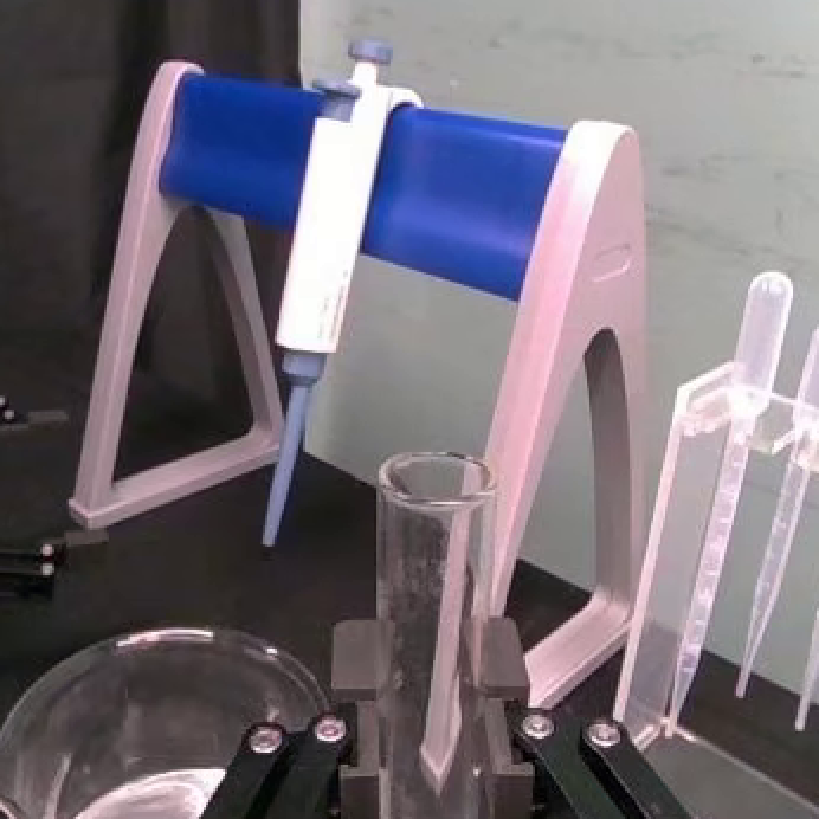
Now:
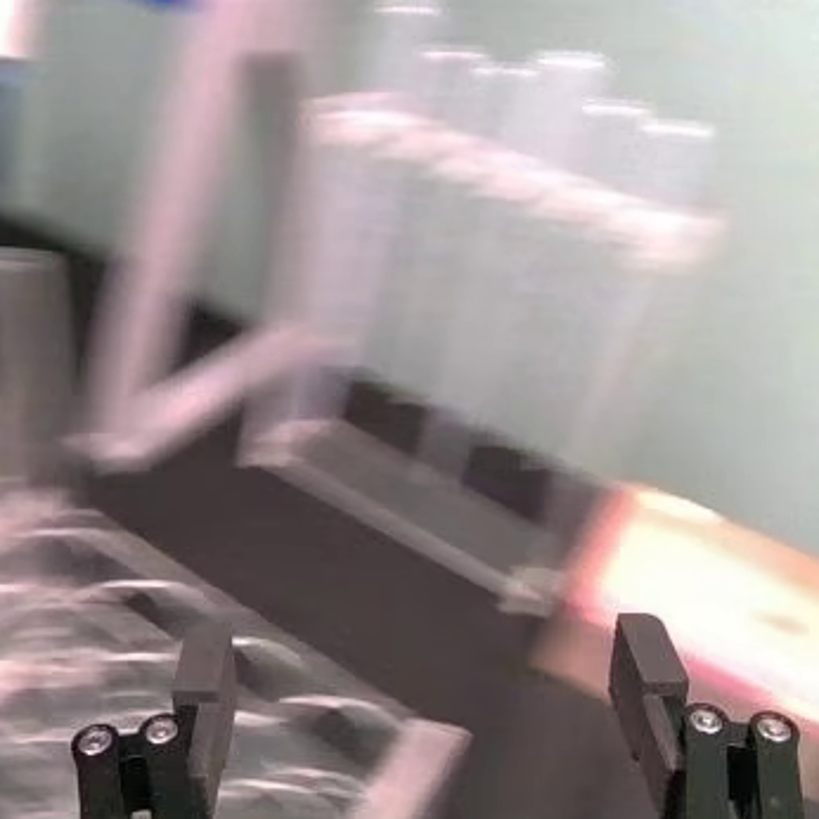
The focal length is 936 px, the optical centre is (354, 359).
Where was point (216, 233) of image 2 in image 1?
hidden
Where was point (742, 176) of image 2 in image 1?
out of view
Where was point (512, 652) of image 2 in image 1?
out of view
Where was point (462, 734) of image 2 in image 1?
out of view
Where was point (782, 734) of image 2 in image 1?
on the gripper
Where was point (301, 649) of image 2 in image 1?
out of view
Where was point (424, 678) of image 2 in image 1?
out of view
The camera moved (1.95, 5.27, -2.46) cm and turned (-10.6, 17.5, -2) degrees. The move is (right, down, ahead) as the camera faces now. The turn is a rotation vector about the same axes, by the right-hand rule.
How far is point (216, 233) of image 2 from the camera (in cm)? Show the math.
In image 1: hidden, so can't triangulate
Depth ≈ 97.4 cm
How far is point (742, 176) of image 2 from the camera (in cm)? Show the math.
In image 1: out of view, so can't triangulate
Depth ≈ 70.7 cm
